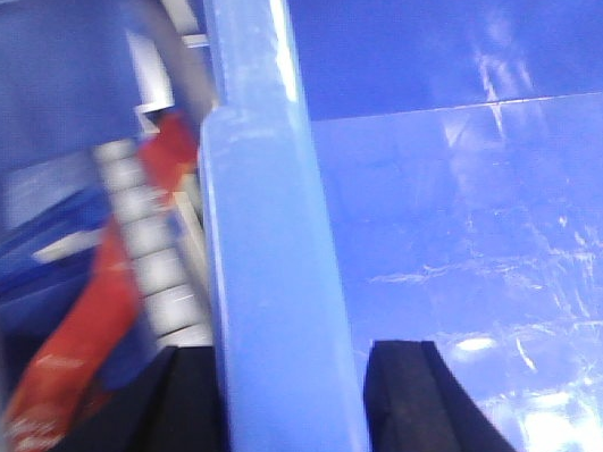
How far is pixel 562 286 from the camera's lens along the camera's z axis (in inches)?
11.37

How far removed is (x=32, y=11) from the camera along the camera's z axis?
0.40 metres

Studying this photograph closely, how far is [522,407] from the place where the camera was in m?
0.27

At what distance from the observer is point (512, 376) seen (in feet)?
0.89

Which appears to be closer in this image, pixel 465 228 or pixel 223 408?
pixel 223 408

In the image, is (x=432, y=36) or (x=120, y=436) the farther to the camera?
(x=432, y=36)

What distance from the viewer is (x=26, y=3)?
39.7 centimetres

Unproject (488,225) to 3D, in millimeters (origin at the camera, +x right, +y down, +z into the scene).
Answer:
(98, 0, 298)

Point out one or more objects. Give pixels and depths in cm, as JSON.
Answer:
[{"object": "blue bin", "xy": [484, 253], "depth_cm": 29.2}]

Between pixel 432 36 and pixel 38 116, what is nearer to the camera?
pixel 432 36

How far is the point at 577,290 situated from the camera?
0.29 m

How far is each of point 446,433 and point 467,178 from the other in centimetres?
24.2

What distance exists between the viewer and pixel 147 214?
46.3 cm

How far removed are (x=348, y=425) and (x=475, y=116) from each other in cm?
27.0

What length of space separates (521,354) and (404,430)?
0.22 metres

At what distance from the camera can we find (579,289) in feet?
0.95

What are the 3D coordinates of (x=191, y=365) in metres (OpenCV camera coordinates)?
(-0.019, 0.024, 0.098)

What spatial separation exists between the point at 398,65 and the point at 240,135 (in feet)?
0.66
